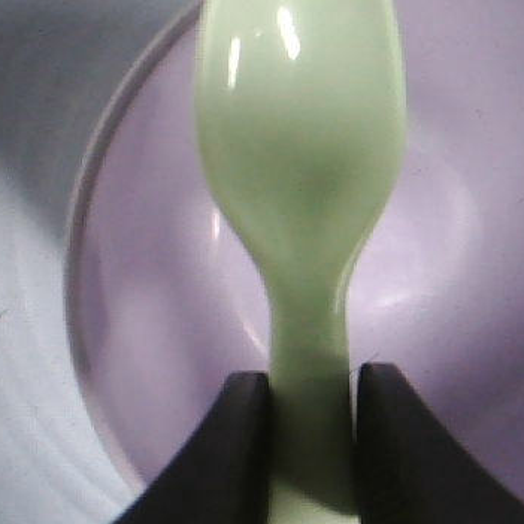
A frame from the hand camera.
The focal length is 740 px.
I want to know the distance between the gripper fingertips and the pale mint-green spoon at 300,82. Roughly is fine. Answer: 5 cm.
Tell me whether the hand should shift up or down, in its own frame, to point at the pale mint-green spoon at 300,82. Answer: Up.
